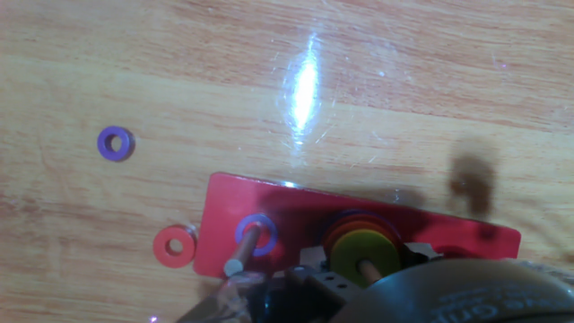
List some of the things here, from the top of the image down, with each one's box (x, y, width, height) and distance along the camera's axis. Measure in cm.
1. purple ring: [98, 126, 37, 36]; 23.6 cm
2. red peg board: [194, 173, 327, 104]; 23.3 cm
3. purple ring: [235, 214, 43, 43]; 23.2 cm
4. red ring: [153, 225, 43, 43]; 23.9 cm

